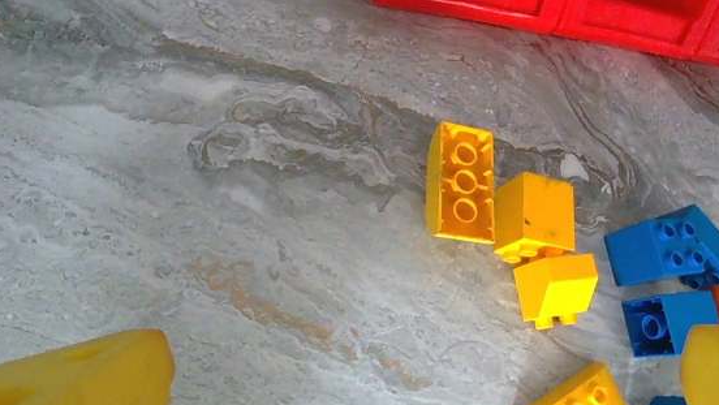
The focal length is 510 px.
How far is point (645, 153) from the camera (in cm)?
35.8
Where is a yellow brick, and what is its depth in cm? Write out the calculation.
Position in the image: (460, 155)
Edges: (426, 182), (493, 182)
Size in pixels = 493 - 426 = 67 px
Real size ~ 3.6 cm
Distance = focal length * real size / size in pixels = 510 * 3.6 / 67 = 27.4 cm
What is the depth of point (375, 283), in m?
0.255
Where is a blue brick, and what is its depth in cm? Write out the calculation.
Position in the image: (661, 321)
Edges: (628, 332), (717, 315)
Size in pixels = sqrt((717 - 628)**2 + (332 - 315)**2) = 91 px
Real size ~ 4.9 cm
Distance = focal length * real size / size in pixels = 510 * 4.9 / 91 = 27.5 cm
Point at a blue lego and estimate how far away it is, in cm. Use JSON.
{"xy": [680, 244], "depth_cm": 29.1}
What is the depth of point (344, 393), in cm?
23.2
